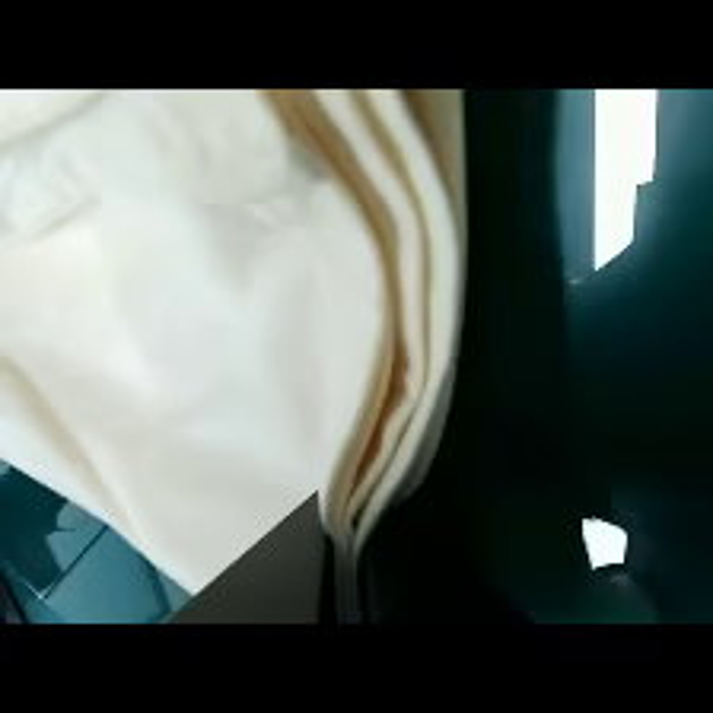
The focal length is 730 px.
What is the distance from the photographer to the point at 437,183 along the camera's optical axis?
0.436 ft

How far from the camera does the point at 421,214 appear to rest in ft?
0.45

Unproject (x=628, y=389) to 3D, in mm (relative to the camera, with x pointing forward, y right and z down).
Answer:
(131, 57, -1)

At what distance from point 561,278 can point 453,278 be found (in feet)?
0.07

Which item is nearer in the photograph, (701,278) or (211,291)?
(701,278)

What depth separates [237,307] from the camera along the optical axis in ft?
0.62

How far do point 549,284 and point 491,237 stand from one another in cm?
1.4

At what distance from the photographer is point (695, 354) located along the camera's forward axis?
115 mm

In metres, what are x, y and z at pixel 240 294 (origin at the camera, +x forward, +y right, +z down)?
(0.187, -0.018, -0.026)

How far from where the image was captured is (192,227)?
187mm

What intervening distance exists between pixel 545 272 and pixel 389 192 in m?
0.03

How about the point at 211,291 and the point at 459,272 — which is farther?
the point at 211,291

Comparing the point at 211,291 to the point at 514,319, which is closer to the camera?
the point at 514,319

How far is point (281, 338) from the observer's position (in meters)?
0.18

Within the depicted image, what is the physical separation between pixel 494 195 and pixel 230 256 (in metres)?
0.07

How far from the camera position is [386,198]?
141 mm

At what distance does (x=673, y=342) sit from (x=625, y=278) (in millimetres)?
13

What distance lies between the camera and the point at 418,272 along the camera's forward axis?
0.14 meters

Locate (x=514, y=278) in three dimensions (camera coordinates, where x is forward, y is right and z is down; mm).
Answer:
(135, 38, -22)

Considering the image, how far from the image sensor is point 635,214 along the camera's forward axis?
4.40 inches
